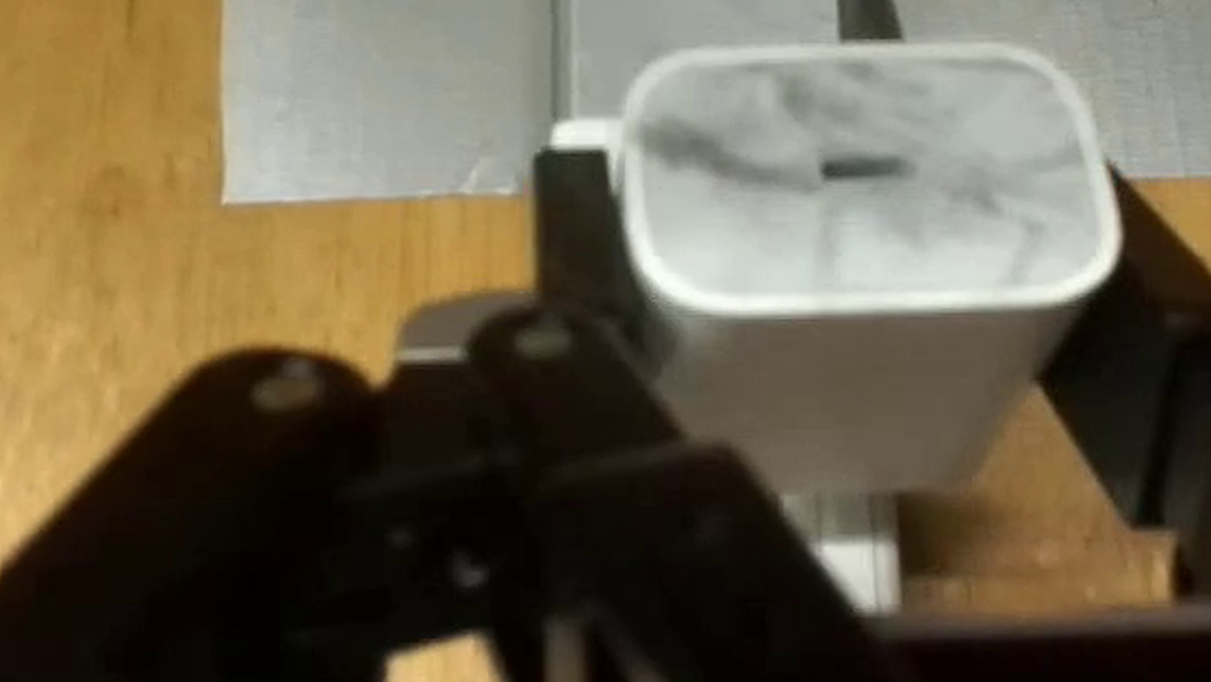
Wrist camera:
How wide must the gripper open to fit around the white rounded-block plastic adapter at <867, 187>?
Answer: 4.2 cm
